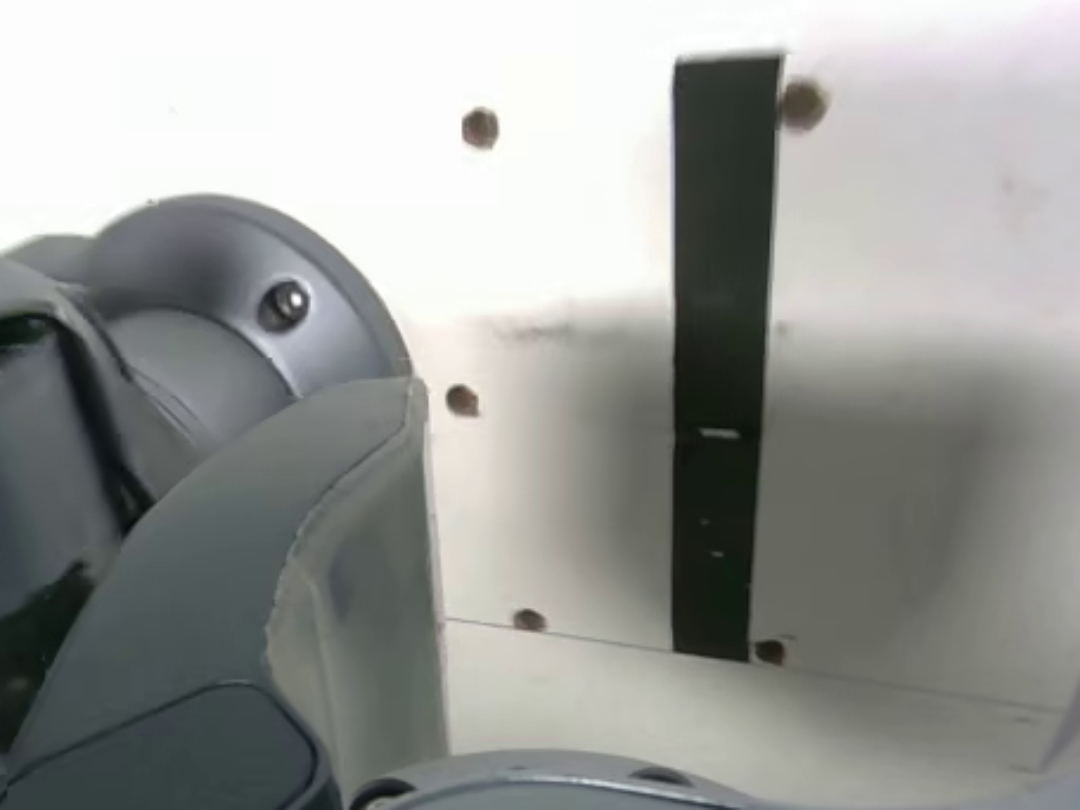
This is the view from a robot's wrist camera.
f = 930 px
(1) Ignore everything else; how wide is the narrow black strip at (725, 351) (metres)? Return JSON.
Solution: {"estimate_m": 0.020}
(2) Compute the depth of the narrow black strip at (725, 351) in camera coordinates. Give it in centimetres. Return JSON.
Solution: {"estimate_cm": 20.4}
